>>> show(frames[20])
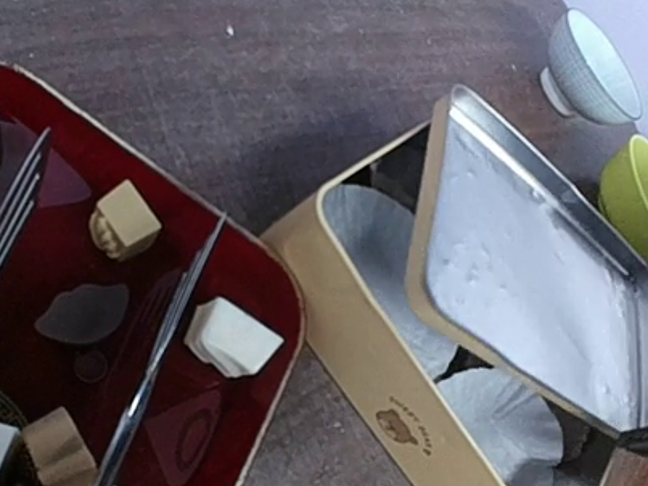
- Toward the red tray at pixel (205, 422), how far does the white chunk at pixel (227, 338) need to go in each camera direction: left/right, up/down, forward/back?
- left 0.4 in; down 1.3 in; forward 0.4 in
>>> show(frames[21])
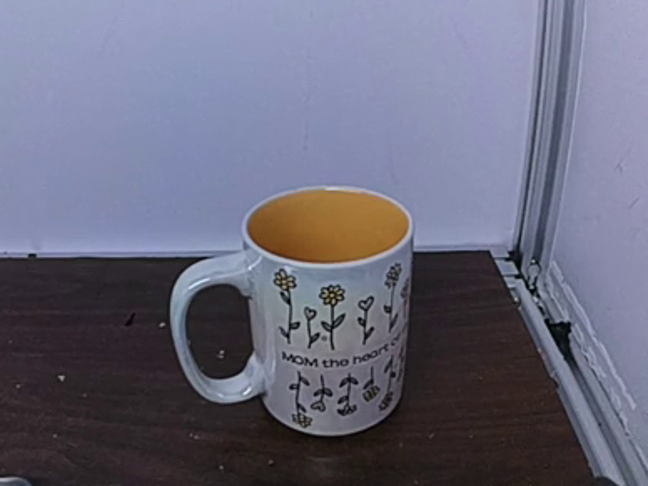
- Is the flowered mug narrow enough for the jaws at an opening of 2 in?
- no
